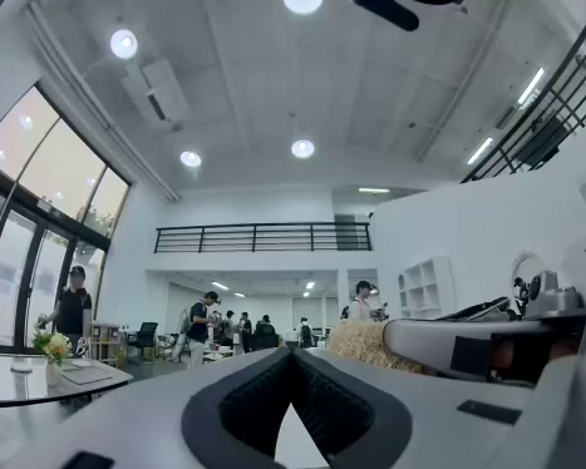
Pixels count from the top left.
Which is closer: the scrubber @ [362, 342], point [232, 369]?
point [232, 369]

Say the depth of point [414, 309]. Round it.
2.4 metres

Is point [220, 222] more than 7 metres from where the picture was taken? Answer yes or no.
no

